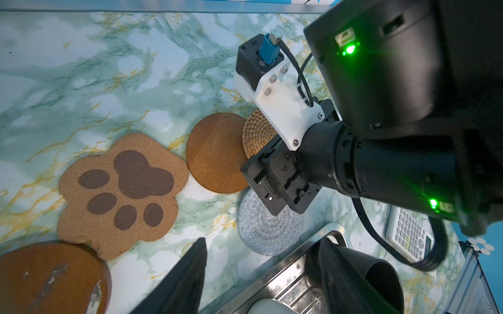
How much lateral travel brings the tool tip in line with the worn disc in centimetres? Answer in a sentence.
The lateral offset of the worn disc from the gripper fingertips is 19.5 centimetres left.
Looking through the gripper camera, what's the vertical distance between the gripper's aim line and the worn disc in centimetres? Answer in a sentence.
To line the gripper up with the worn disc in its own frame, it must move 8.9 centimetres down.
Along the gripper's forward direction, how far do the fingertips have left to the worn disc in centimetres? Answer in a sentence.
Looking down the gripper's axis, the fingertips are behind the worn disc by 3.2 centimetres.
